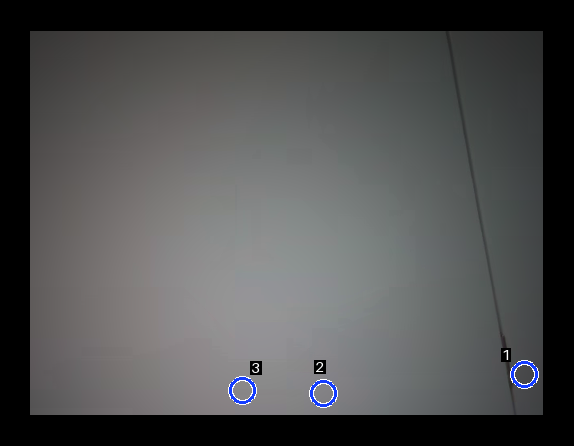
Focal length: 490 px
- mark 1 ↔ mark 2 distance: 19.0 cm
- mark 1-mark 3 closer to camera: mark 3
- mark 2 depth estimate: 37.2 cm
